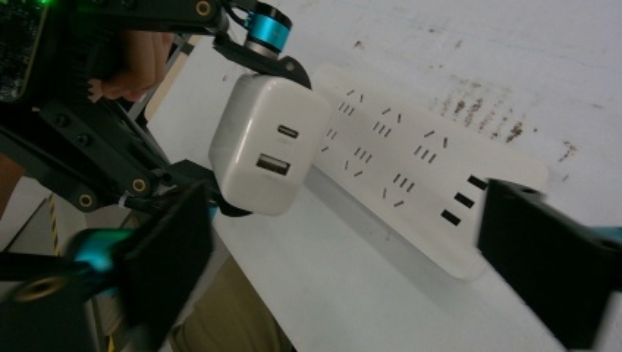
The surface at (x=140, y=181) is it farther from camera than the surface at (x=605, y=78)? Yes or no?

no

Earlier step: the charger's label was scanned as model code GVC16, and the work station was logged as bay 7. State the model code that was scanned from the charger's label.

GVC16

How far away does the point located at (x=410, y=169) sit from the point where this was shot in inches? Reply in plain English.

Judging by eye, the point located at (x=410, y=169) is 9.0 inches from the camera.

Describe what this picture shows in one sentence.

A robotic gripper holds a white charger with two USB ports above a white table, next to a white power strip with several sockets.

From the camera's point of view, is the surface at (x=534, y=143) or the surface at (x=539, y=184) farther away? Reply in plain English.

When the surface at (x=539, y=184) and the surface at (x=534, y=143) are compared by camera distance, the farther is the surface at (x=534, y=143).

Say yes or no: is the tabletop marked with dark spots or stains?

Yes, it has dark spots.

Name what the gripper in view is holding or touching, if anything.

A white USB charger

